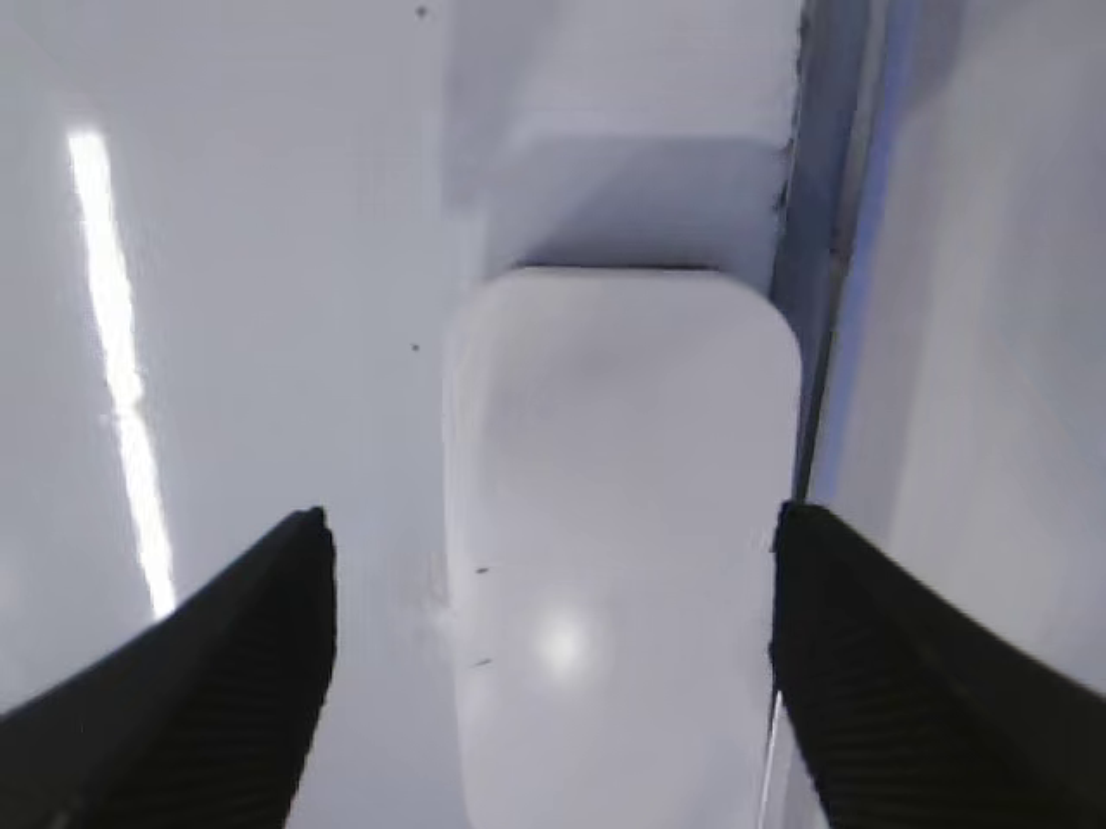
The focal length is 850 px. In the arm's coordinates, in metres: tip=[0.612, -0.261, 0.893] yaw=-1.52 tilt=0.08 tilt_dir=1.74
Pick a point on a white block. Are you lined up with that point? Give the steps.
White block: at (619, 536)
Going straight down, the gripper lands at: (562, 437)
Offset right in the image ≈ 0.011 m
Offset up in the image ≈ -0.021 m
Image right, in the arm's axes = (cos(yaw), sin(yaw)) = (cos(-1.52), sin(-1.52)) = (0.051, -0.999)
Image up, in the arm's axes = (-sin(yaw), cos(yaw)) = (0.999, 0.051)
Move = offset right · image right + offset up · image up = 0.011 · (0.051, -0.999) + (-0.021) · (0.999, 0.051) = (-0.020, -0.012) m
Goal = tip + move = (0.612, -0.261) + (-0.020, -0.012) = (0.592, -0.273) m
Length of the move = √((-0.020)² + (-0.012)²) = 0.023 m
Lined up (within 0.02 m)? 0.023 ≥ 0.02, so no
